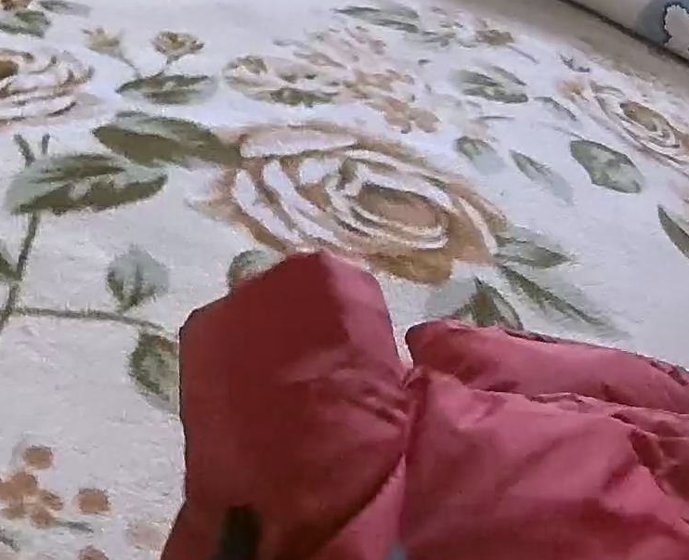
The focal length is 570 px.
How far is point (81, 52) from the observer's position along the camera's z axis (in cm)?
36.5

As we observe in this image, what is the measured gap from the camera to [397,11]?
0.514 metres

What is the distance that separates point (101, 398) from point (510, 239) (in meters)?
0.246

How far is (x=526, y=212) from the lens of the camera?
0.360 m

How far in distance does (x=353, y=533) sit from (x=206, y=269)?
0.660ft

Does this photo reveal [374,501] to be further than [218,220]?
No

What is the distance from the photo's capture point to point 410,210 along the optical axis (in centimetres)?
33.3

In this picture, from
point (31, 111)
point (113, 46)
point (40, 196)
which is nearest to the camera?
point (40, 196)

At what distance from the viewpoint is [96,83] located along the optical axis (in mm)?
345

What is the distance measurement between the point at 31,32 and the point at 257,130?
21.9 centimetres

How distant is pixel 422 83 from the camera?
43.0cm

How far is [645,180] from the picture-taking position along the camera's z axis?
0.439m

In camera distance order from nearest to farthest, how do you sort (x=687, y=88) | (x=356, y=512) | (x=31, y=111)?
(x=356, y=512) < (x=31, y=111) < (x=687, y=88)

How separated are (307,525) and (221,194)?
239mm

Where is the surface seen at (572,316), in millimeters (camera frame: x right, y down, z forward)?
(133, 17, 315)

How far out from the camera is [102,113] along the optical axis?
328mm

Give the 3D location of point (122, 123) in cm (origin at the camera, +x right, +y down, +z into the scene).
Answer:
(-13.3, -10.0, 32.6)

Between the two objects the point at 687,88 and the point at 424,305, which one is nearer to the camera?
the point at 424,305

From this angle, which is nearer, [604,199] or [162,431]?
[162,431]

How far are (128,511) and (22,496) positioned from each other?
43 mm

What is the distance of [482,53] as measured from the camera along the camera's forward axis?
0.498 metres

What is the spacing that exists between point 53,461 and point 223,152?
20.0 centimetres

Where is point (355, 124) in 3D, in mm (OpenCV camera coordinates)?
(8, -104, 373)
